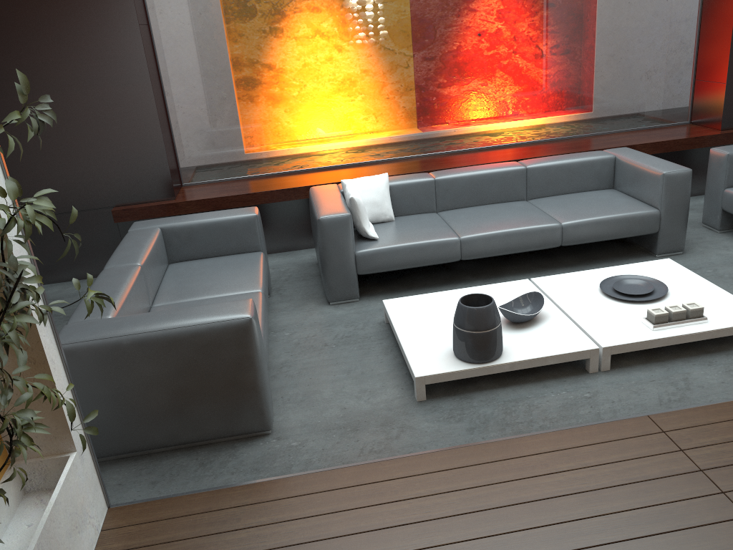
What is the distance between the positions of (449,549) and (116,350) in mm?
1668

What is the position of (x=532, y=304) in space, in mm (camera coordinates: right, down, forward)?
(991, 173, 3797)

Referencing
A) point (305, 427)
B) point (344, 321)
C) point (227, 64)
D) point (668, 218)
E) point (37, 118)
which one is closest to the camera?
point (37, 118)

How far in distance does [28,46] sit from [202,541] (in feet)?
13.4

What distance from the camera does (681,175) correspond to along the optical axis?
4558 mm

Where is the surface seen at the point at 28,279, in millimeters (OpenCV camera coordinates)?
(-1052, 15, 1980)

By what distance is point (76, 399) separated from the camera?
8.39ft

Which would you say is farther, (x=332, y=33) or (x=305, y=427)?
(x=332, y=33)

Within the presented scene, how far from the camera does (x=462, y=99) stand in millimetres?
5906

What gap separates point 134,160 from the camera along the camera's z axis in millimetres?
5211

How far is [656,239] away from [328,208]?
2465mm

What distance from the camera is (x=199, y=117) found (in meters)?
5.62

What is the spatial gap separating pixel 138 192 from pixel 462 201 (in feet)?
8.81

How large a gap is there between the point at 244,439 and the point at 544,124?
173 inches

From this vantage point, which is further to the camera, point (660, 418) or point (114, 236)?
point (114, 236)

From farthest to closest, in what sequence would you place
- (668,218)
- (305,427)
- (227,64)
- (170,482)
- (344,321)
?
(227,64) → (668,218) → (344,321) → (305,427) → (170,482)

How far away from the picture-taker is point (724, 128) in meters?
5.88

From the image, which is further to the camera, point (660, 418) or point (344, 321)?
point (344, 321)

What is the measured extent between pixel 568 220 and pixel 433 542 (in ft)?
9.44

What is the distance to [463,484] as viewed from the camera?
269 centimetres

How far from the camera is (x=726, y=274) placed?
14.5 ft

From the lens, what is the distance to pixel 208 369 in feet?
9.70

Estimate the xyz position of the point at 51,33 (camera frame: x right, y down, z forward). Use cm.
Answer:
(-238, -182, 479)
